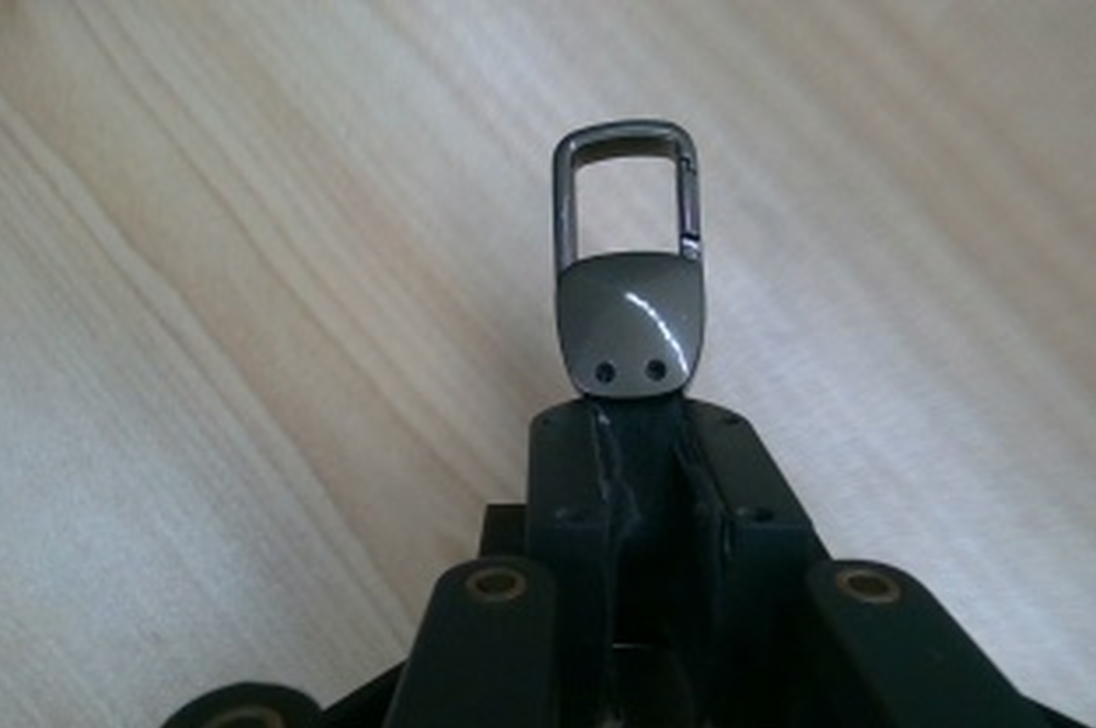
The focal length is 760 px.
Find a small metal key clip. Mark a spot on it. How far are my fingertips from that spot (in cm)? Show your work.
Where the fingertips would meet: at (629, 463), depth ≈ 11.2 cm
Small metal key clip: at (628, 295), depth ≈ 8.5 cm
Forward = object depth - fingertip depth = 8.5 - 11.2 = -2.7 cm
Right of the fingertips ≈ -0.2 cm
Down from the fingertips ≈ -2.0 cm
Distance = √(forward² + right² + down²) = √((-2.7)² + (-0.2)² + (-2.0)²) = 3.4 cm
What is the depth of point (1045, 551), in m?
0.140
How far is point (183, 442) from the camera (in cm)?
14.2
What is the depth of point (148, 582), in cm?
13.9
